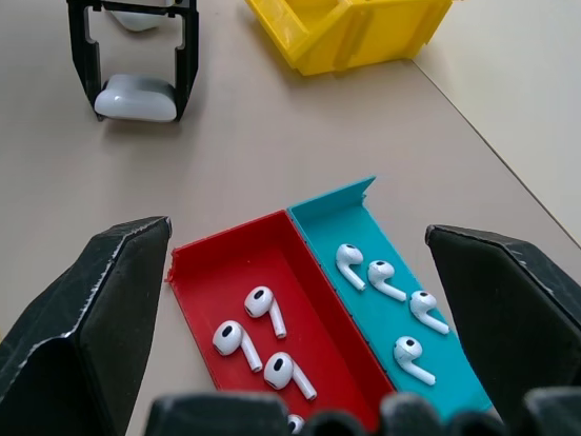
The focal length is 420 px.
Is point <142, 323> further back in the scene than point <282, 96>? Write 1 for yes and 0 for no. 0
Point <385, 205> farther than point <278, 393> by? (in m) Tell me briefly. From the camera, point <385, 205> is more distant than point <278, 393> by 0.087 m.
For this image, determine the depth of point <363, 303>. (in m) Tell me briefly. Point <363, 303> has a depth from the camera of 0.262 m.
Say which is more distant from the camera: point <192, 372> or point <311, 162>. Tell me briefly. Of point <192, 372> and point <311, 162>, the more remote from the camera is point <311, 162>.
